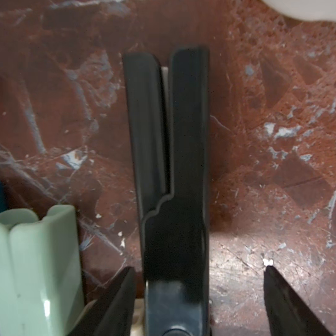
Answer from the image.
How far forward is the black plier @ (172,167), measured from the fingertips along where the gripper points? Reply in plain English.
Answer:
The approach depth from the fingertips to the black plier @ (172,167) is about 18 mm.
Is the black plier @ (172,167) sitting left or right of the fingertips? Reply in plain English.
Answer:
Horizontally, the black plier @ (172,167) is offset from the gripper to the left.
